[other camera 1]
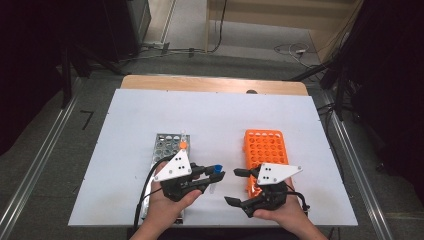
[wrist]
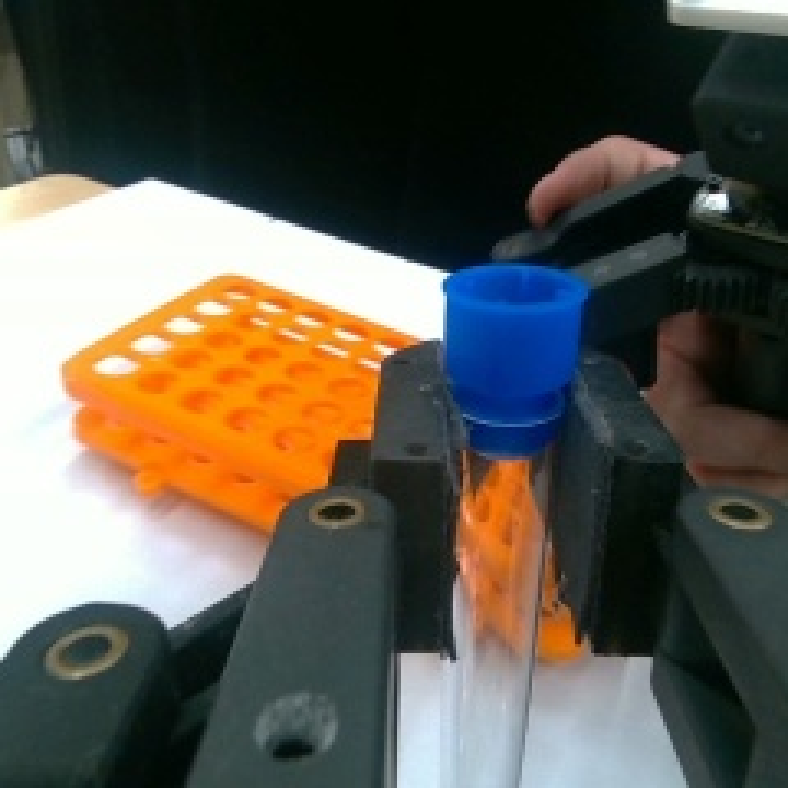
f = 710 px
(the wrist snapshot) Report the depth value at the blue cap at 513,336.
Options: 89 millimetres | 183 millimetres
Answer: 89 millimetres
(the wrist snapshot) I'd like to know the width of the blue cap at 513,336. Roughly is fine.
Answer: 17 millimetres
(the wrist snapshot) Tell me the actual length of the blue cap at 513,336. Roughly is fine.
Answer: 27 millimetres
